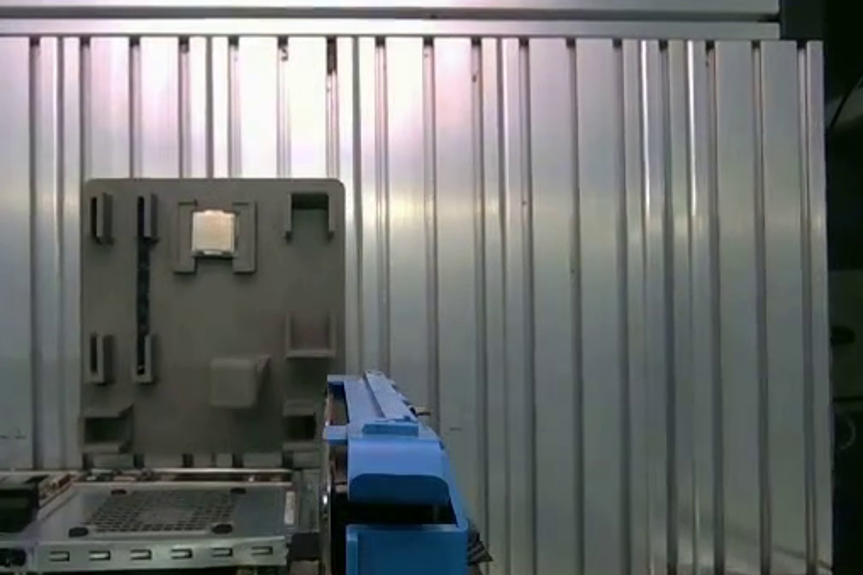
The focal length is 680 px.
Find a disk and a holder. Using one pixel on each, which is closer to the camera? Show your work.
Disk: pixel (392, 553), depth ~ 11.6 cm
Holder: pixel (214, 316), depth ~ 53.4 cm
Depths: 11.6 < 53.4
Closer: disk
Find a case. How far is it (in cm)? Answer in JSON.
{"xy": [55, 526], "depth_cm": 38.9}
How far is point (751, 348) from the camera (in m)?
0.562
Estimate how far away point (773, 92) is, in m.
0.567
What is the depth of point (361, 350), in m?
0.548
